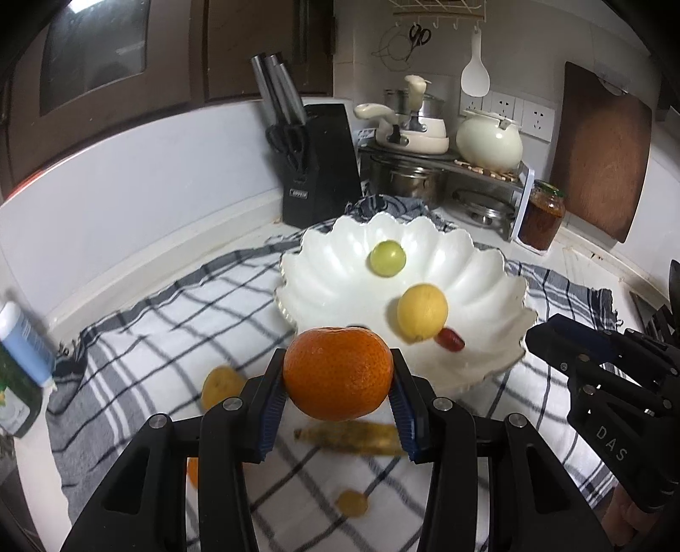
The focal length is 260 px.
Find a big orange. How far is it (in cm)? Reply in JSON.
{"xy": [338, 373], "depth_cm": 8.7}
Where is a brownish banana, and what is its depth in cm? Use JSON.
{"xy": [351, 437], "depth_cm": 17.7}
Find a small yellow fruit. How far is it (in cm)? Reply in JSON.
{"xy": [352, 503], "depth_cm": 14.0}
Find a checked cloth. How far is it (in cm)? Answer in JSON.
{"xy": [170, 323], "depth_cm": 29.1}
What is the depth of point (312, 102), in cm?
47.1
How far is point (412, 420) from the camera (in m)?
0.07
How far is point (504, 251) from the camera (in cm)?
45.0
